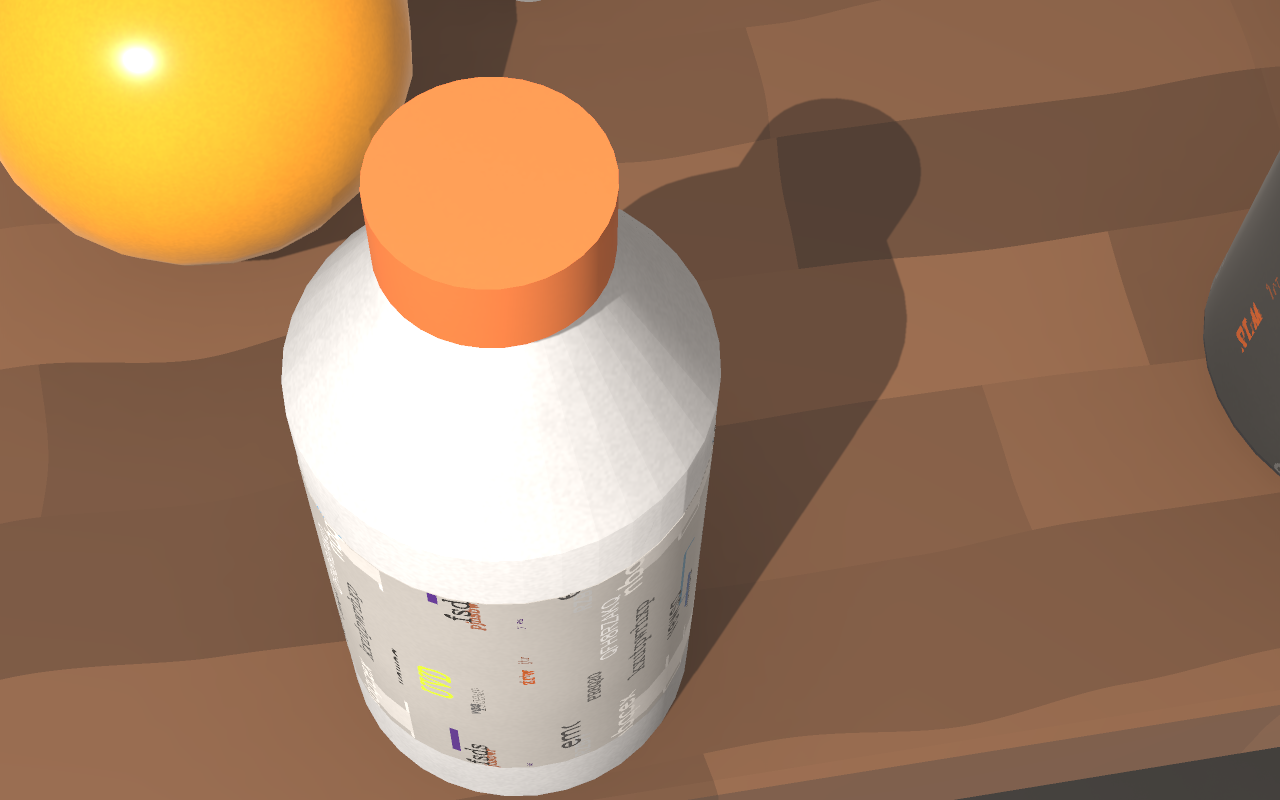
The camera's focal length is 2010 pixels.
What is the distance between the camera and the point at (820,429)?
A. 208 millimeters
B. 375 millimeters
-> B
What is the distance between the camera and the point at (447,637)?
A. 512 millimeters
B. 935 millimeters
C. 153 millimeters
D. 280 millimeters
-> D
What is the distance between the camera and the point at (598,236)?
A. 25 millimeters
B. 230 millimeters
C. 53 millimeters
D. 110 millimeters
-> B
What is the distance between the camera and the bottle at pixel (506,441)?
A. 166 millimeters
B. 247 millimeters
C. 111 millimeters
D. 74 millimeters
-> B
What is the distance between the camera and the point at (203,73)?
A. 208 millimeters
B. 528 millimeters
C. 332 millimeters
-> C
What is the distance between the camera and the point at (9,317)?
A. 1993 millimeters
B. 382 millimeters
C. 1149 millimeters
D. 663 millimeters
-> B
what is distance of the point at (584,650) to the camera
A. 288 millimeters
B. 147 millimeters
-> A
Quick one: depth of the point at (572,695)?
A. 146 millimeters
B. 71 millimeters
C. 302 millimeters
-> C
